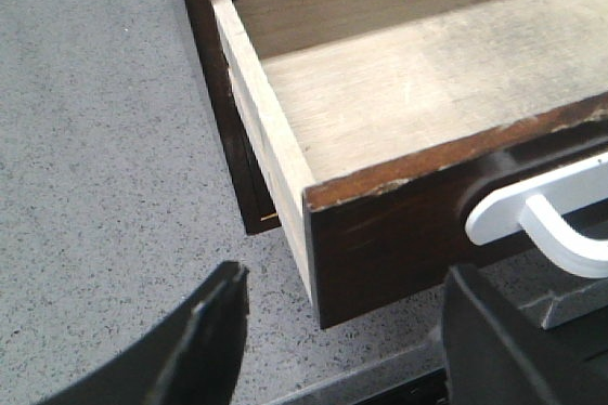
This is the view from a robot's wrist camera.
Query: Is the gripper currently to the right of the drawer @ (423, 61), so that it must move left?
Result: No.
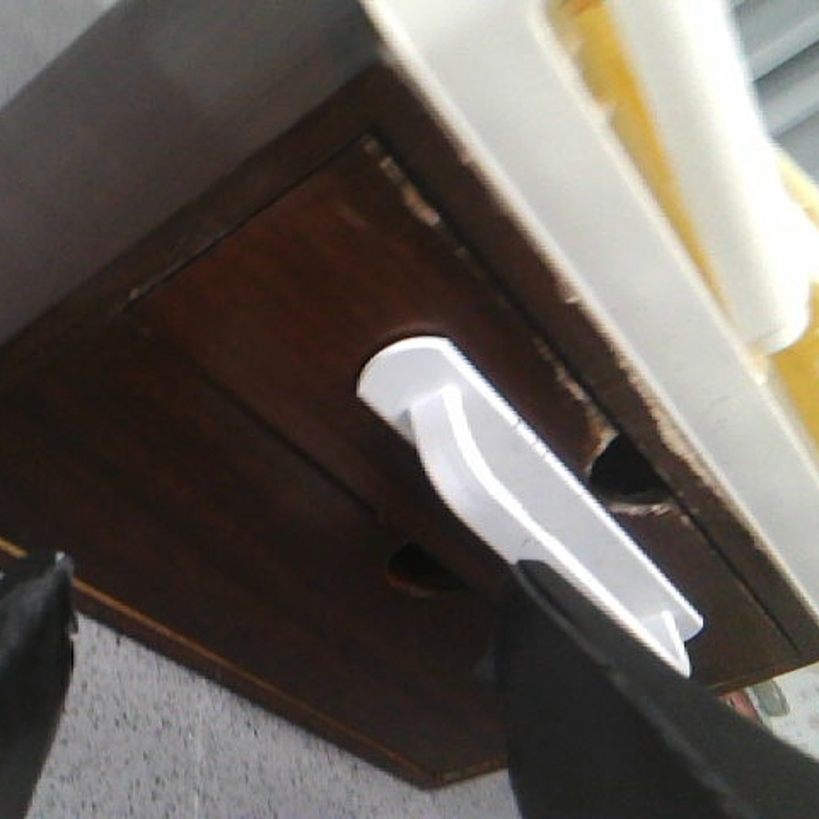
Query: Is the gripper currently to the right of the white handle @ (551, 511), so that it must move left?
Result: No.
